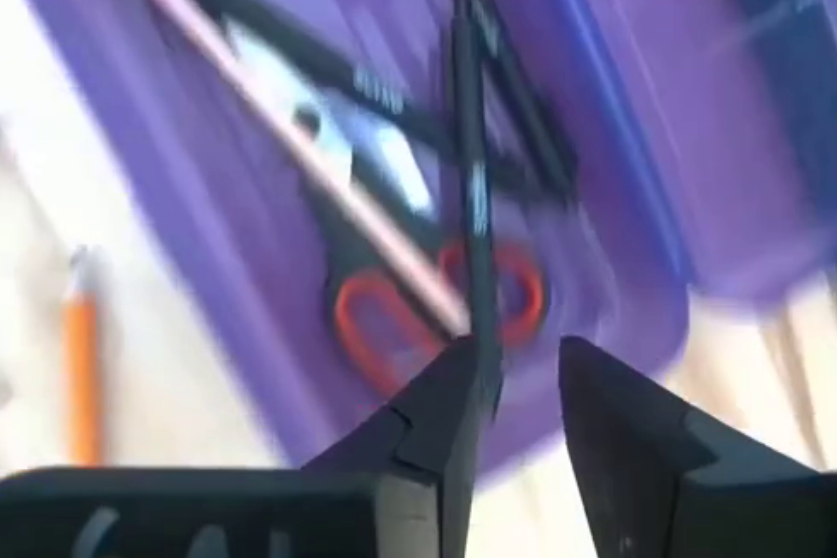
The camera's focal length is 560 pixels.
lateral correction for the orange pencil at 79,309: left
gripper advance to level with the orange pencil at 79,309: 6.0 cm
